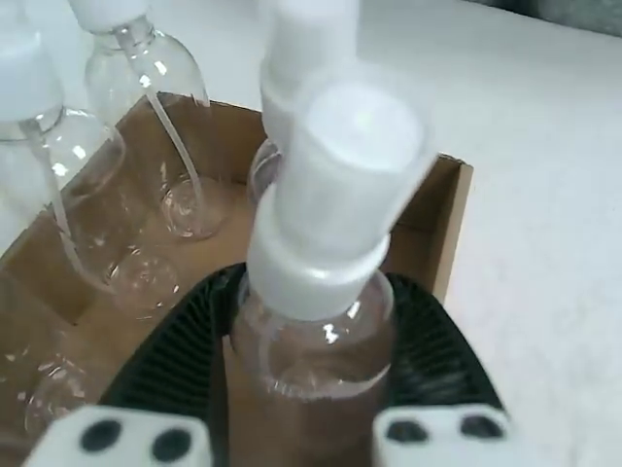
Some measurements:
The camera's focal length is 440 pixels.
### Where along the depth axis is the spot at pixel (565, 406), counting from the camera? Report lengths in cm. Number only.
18.9

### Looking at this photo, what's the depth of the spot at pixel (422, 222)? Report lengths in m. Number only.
0.242

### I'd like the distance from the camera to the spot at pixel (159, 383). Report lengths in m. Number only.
0.091

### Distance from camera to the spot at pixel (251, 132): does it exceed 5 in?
yes

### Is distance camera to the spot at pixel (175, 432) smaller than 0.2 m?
yes

